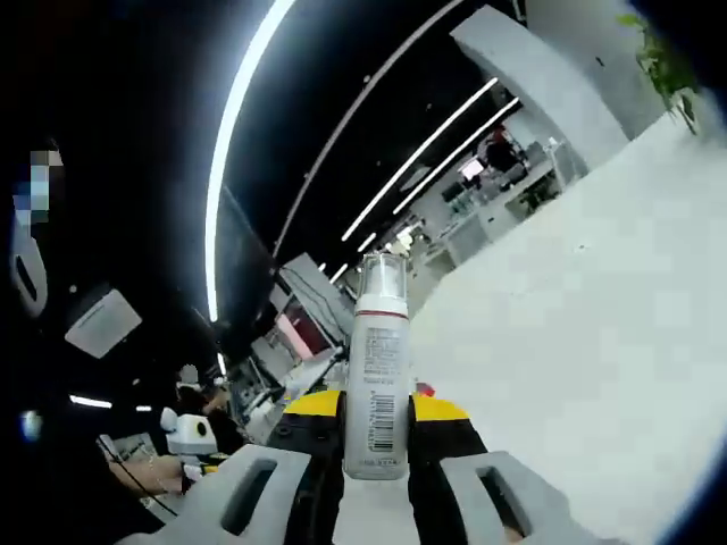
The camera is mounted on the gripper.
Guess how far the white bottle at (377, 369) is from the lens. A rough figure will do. roughly 0.1 m
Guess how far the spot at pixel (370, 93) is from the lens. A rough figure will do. roughly 2.2 m
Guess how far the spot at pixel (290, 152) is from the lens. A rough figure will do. roughly 2.6 m
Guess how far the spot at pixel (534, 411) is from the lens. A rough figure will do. roughly 0.2 m
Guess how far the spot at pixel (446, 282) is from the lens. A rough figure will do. roughly 1.1 m
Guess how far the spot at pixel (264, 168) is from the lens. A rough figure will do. roughly 2.5 m
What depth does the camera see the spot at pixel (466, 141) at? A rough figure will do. roughly 4.9 m
